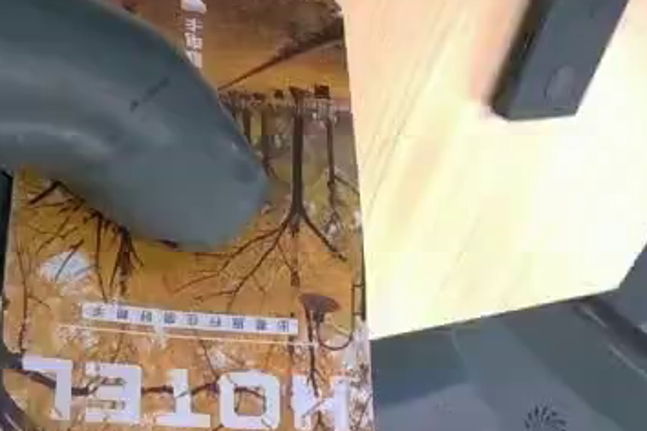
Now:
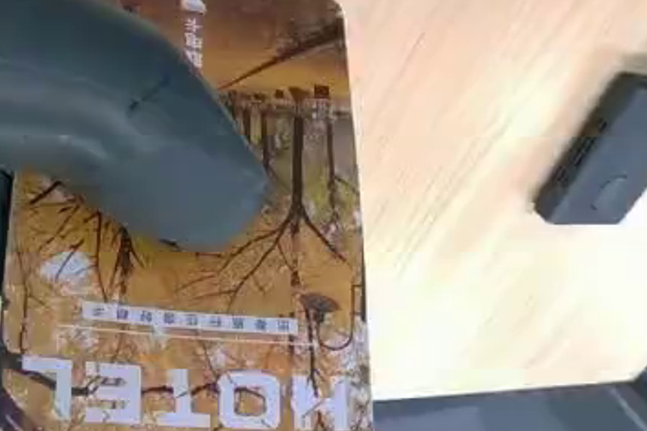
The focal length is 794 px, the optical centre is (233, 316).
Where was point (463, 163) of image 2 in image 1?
[414, 73]
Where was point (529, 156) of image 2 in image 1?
[476, 56]
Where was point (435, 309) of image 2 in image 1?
[414, 233]
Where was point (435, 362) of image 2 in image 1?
[423, 291]
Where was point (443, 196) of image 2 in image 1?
[400, 110]
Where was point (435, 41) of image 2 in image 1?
out of view
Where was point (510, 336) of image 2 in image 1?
[491, 255]
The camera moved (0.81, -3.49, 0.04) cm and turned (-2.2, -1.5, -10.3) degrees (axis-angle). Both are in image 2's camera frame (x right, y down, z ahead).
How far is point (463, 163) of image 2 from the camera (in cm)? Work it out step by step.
Same point in image 1: (414, 73)
Lens distortion: small
Corrected for the turn = (414, 73) rotated by (2.2, 1.5, 10.3) degrees = (482, 77)
Shift in y = 77 − 163 = -86 px
Pixels from centre = 77 − 316 = -239 px
Depth = (focal length × move down − pixels from centre × move ahead) / shift = (794 × (-3.49) − (-239) × 0.04) / (-86) = (-2771.06 − (-9.56)) / (-86) = -2761.5 / (-86) = 32.1 cm
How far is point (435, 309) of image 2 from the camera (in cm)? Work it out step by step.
Same point in image 1: (414, 233)
Lens distortion: small
Corrected for the turn = (414, 233) rotated by (2.2, 1.5, 10.3) degrees = (452, 238)
Shift in y = 238 − 309 = -71 px
Pixels from centre = 238 − 316 = -78 px
Depth = (focal length × move down − pixels from centre × move ahead) / shift = (794 × (-3.49) − (-78) × 0.04) / (-71) = (-2771.06 − (-3.12)) / (-71) = -2767.94 / (-71) = 39.0 cm
